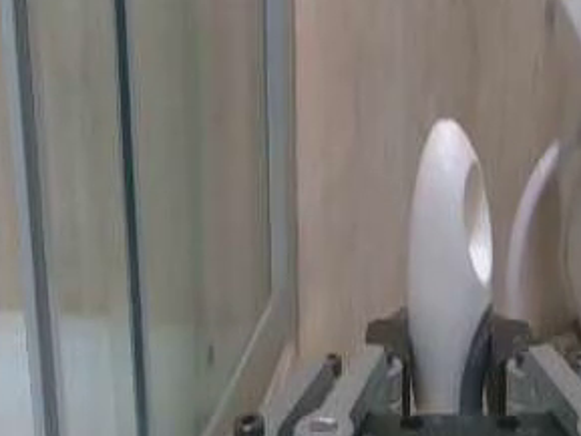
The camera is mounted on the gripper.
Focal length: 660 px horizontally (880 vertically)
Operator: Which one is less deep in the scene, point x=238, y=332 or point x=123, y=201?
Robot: In the depth comparison of point x=238, y=332 and point x=123, y=201, the closer one is point x=123, y=201.
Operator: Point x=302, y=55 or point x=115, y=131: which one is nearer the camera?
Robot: Of the two, point x=302, y=55 and point x=115, y=131, the one nearest the camera is point x=115, y=131.
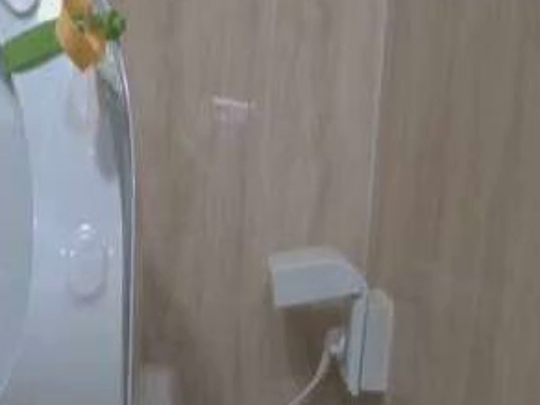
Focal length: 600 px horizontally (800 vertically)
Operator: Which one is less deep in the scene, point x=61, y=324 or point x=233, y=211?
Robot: In the depth comparison of point x=61, y=324 and point x=233, y=211, the closer one is point x=61, y=324.
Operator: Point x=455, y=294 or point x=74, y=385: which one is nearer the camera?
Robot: Of the two, point x=455, y=294 and point x=74, y=385, the one nearest the camera is point x=74, y=385.
